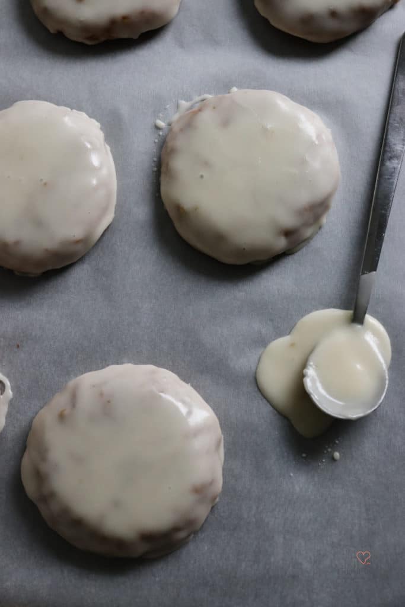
Input: Jaw opening for the spoon bowl located at column 348, row 367 in mm? Digits only.
Output: 34
Input: Check whether the puddle of white icing located at column 294, row 363 measures more than 20 mm from side to side.
Output: yep
Input: Before the grasp: does the round iced cookie located at column 125, row 460 fit within a 200 mm grip aperture?
Output: yep
Input: What's the depth of the spoon bowl located at column 348, row 367 in this frame in mm? Digits only.
Output: 393
